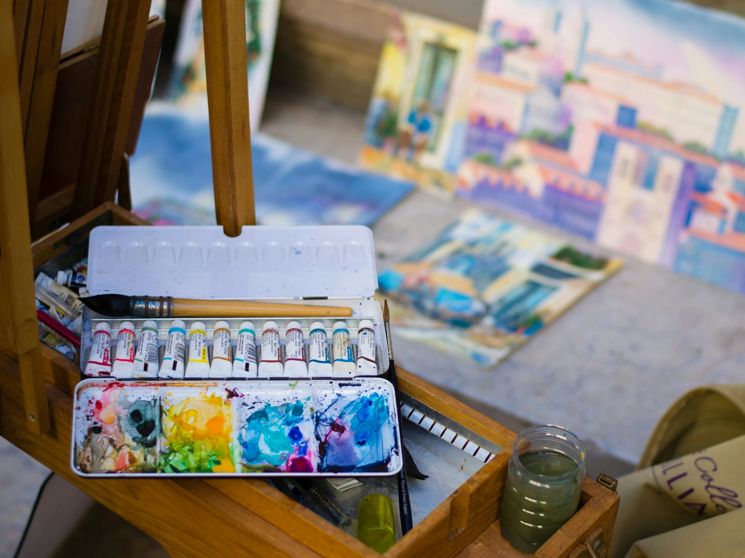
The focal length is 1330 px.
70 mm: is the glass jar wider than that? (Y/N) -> N.
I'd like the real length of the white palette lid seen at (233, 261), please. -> 220 mm.
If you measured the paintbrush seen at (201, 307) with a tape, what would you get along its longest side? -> 200 mm.
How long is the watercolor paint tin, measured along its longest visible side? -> 219 mm.
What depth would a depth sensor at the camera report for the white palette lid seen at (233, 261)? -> 1029 mm.
